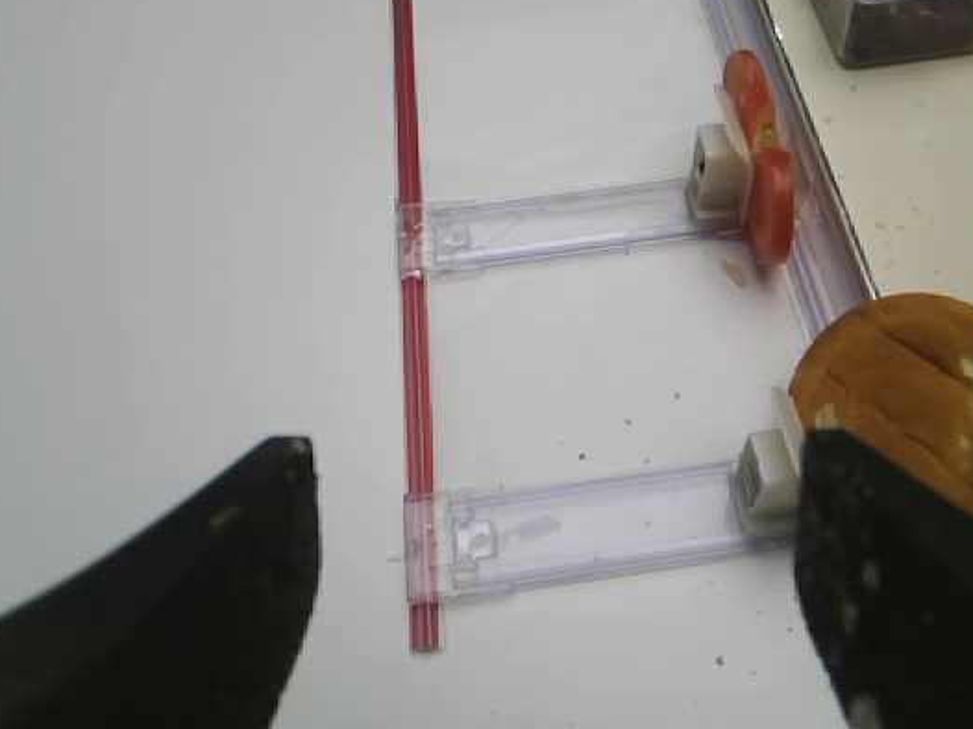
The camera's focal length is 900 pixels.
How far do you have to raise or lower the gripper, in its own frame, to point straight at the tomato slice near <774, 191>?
0.9 inches down
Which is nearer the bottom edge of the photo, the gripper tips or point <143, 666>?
point <143, 666>
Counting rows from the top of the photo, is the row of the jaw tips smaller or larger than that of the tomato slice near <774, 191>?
larger
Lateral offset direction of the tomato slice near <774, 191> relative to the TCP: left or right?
right
